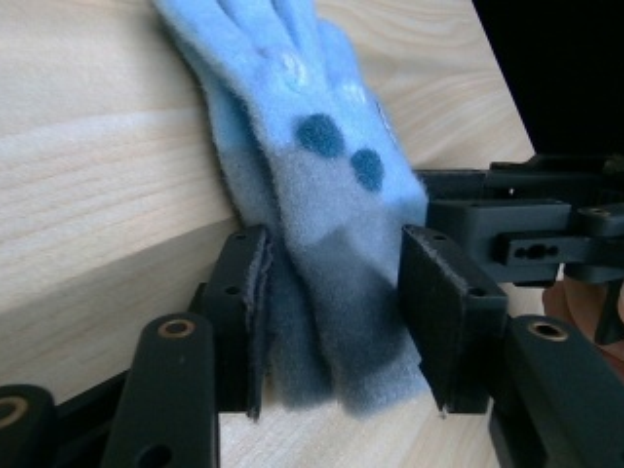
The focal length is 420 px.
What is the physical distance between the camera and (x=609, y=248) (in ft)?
0.384

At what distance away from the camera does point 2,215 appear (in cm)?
7.4

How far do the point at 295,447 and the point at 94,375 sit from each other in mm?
54

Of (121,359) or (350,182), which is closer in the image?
(121,359)

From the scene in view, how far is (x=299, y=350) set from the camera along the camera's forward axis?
10.0cm

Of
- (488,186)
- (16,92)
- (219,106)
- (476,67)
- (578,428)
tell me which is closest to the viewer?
(578,428)

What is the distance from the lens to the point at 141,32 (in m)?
0.107

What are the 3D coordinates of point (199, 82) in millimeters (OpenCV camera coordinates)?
(-31, -42, 116)

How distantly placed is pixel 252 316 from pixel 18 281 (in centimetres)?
4.3

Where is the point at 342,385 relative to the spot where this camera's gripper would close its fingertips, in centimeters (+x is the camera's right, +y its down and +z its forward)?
(0.1, 2.9, -1.3)

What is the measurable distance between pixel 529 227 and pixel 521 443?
0.238 feet

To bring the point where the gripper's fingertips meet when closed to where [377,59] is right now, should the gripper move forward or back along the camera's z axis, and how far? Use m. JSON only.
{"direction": "forward", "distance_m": 0.088}

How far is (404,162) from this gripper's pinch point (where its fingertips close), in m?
0.040

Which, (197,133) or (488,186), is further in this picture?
(488,186)

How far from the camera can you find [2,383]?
0.068m

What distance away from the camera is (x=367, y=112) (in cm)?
13.0

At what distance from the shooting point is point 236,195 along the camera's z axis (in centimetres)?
10.9

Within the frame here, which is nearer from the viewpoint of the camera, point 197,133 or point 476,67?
point 197,133

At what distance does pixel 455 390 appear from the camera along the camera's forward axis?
0.073m

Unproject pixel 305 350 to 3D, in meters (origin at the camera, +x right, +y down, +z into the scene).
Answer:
(-0.002, 0.028, 0.101)

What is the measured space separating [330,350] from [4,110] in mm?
85

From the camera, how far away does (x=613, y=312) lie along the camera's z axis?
0.147m

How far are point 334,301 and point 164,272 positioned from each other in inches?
1.58

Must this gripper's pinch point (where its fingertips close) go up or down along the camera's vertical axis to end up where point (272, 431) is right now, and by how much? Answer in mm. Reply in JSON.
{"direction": "down", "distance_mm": 41}

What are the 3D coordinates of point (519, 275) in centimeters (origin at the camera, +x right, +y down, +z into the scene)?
(5.9, 1.2, 12.3)

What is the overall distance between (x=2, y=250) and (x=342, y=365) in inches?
2.89

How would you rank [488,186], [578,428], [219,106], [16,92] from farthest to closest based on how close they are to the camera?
1. [488,186]
2. [219,106]
3. [16,92]
4. [578,428]
